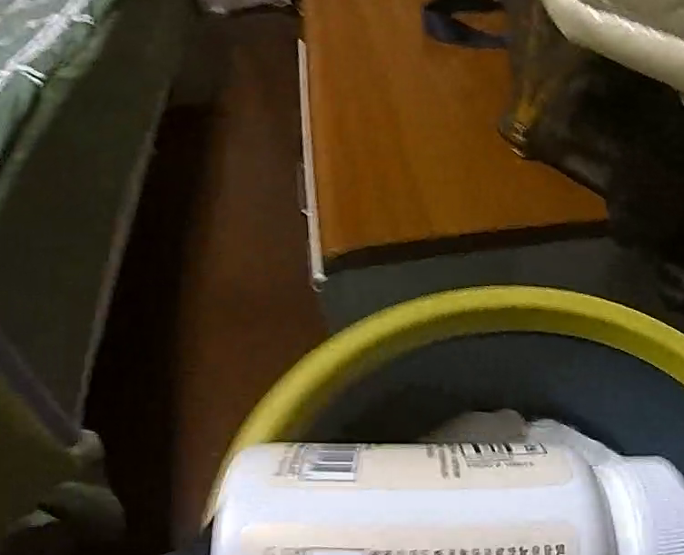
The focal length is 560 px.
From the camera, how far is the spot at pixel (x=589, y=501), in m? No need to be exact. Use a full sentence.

The range from the camera to the spot at pixel (x=589, y=501) is 0.08 meters.

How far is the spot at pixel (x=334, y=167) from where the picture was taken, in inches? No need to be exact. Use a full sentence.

The spot at pixel (x=334, y=167) has a depth from the camera of 21 inches.

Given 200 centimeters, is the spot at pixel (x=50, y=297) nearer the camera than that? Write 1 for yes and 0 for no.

1

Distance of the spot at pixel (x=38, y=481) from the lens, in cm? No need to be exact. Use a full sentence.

The spot at pixel (x=38, y=481) appears at a camera distance of 45 centimeters.

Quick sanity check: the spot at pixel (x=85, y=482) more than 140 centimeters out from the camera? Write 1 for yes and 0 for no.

0

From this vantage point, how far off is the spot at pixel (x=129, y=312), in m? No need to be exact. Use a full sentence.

Looking through the camera, the spot at pixel (x=129, y=312) is about 1.29 meters away.

